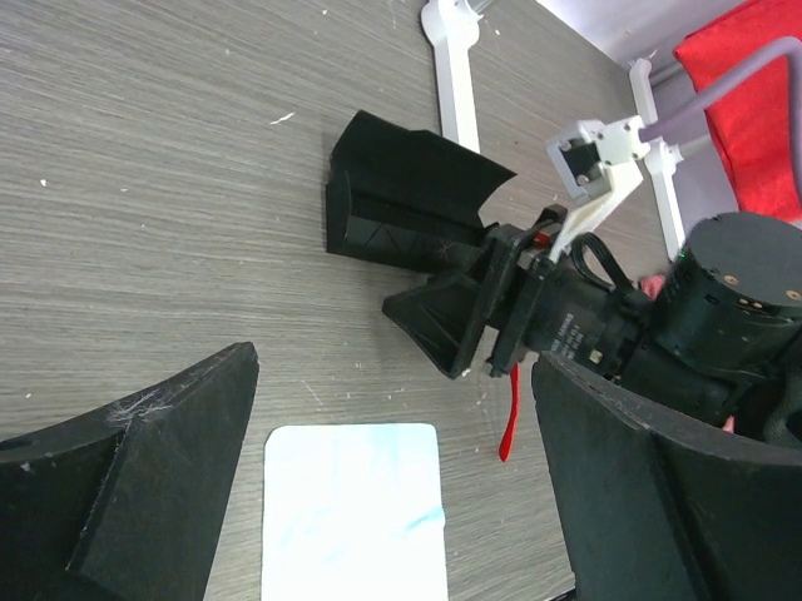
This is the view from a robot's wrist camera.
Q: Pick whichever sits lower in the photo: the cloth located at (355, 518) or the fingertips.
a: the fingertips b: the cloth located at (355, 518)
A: b
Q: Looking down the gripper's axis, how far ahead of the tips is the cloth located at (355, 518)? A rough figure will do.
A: 9 millimetres
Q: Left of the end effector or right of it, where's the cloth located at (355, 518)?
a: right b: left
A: b
